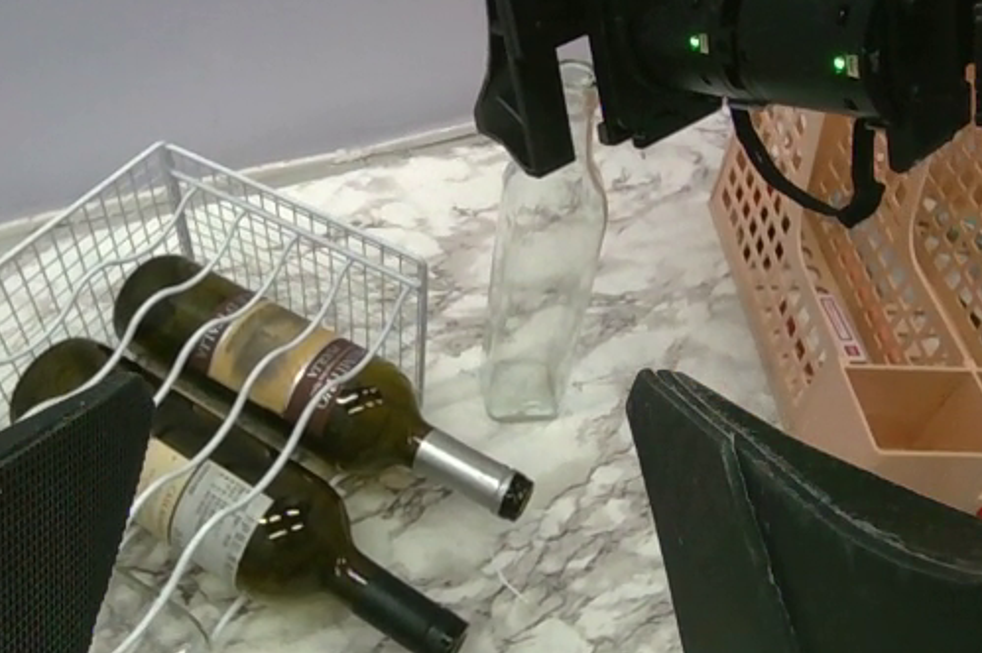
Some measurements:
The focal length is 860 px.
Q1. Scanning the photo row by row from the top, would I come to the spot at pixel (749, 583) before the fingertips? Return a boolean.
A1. False

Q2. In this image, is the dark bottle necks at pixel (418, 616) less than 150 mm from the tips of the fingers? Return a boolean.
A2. False

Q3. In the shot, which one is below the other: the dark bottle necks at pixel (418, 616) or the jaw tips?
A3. The dark bottle necks at pixel (418, 616)

